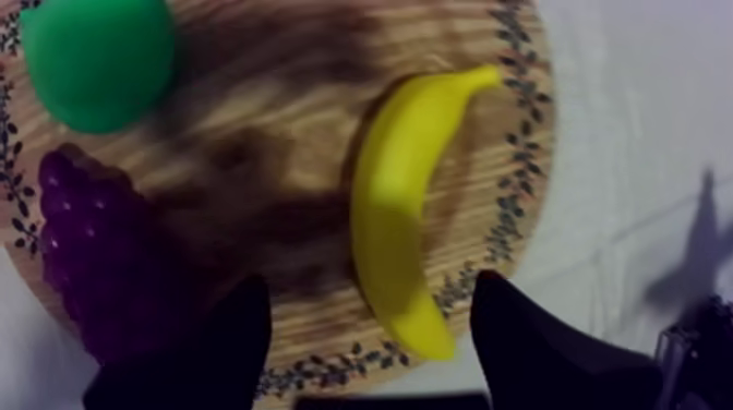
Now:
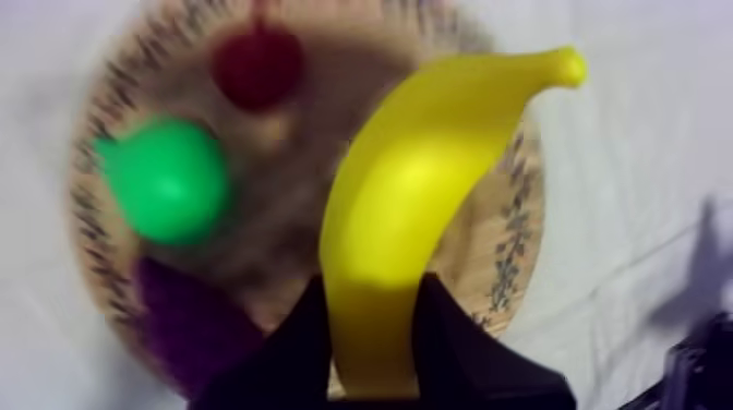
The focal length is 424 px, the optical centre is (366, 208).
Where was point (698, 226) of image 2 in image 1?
[699, 198]
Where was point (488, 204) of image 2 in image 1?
[490, 125]
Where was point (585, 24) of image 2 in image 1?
out of view
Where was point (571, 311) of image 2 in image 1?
[570, 275]
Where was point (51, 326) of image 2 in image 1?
out of view
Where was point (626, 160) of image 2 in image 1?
[636, 109]
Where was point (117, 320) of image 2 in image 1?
[16, 246]
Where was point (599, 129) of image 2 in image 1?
[610, 69]
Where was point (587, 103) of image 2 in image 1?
[599, 38]
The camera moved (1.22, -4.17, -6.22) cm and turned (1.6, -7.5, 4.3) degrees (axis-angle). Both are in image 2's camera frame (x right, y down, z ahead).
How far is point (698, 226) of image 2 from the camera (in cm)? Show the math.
Same point in image 1: (699, 198)
Lens distortion: too large to triangulate
Estimated depth ≈ 30.6 cm
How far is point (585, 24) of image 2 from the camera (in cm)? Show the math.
Same point in image 1: out of view, so can't triangulate
Estimated depth ≈ 27.2 cm
